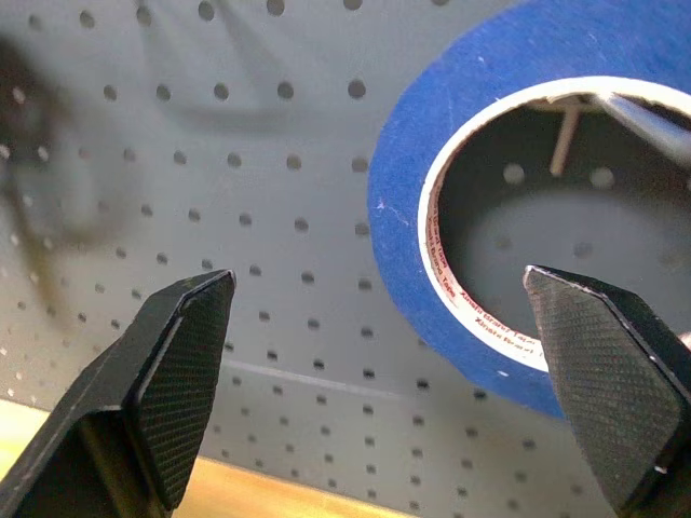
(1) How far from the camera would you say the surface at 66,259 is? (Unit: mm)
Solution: The surface at 66,259 sits about 228 mm away.
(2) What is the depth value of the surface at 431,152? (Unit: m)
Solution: It's roughly 0.127 m from the lens.
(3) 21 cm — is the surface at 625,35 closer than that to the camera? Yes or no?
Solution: Yes
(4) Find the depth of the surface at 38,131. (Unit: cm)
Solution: It's about 18.9 cm away.
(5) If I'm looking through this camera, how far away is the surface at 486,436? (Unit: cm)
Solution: Looks like 19.4 cm.
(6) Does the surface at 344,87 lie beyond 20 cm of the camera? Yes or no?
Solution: No
